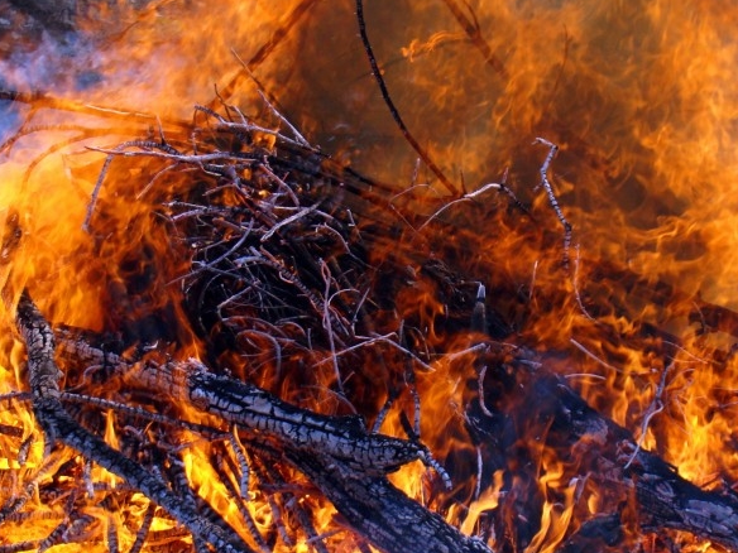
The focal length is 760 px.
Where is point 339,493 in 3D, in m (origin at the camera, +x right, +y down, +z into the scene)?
(-0.10, 0.75, 2.64)

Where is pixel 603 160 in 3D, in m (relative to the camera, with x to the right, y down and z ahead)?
(1.22, -0.60, 3.90)

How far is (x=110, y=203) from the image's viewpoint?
3344 millimetres

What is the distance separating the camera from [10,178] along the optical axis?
143 inches

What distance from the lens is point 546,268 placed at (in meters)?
3.52

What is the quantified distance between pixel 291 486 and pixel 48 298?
122 centimetres

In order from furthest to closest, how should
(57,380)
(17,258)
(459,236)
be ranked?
(459,236) > (17,258) > (57,380)

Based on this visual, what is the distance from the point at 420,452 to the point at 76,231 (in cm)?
181

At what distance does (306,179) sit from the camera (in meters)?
3.51

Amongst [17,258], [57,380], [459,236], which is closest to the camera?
[57,380]

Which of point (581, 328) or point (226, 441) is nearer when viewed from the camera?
point (226, 441)

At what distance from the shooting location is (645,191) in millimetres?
3854

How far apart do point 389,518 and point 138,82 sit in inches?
104

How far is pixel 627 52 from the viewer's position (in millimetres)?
3864

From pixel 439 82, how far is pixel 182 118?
134cm

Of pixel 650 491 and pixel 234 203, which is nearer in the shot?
pixel 650 491

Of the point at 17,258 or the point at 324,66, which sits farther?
the point at 324,66

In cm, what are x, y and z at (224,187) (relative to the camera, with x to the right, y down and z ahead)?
(-58, -36, 314)

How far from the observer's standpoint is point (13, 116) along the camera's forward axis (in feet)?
13.2

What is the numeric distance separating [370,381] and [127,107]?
191 centimetres

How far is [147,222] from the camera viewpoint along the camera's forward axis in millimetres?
3239

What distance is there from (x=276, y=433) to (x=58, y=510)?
951 mm

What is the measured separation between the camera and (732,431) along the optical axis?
3.19 meters
